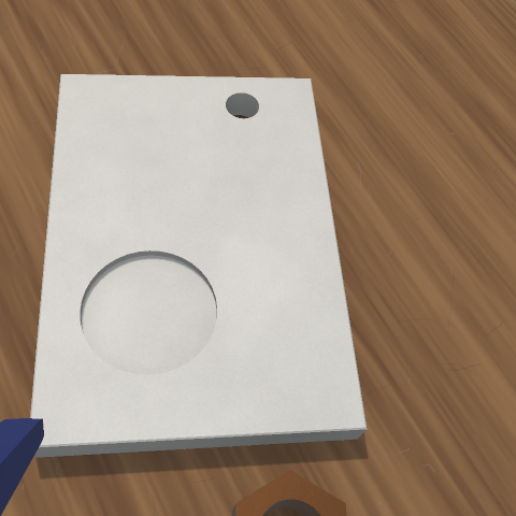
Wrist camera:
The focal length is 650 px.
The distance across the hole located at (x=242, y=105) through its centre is 0.014 metres.
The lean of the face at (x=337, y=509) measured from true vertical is 90 deg.
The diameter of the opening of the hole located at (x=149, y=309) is 0.045 metres.
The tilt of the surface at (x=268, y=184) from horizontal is 0 deg.
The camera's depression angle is 60 deg.
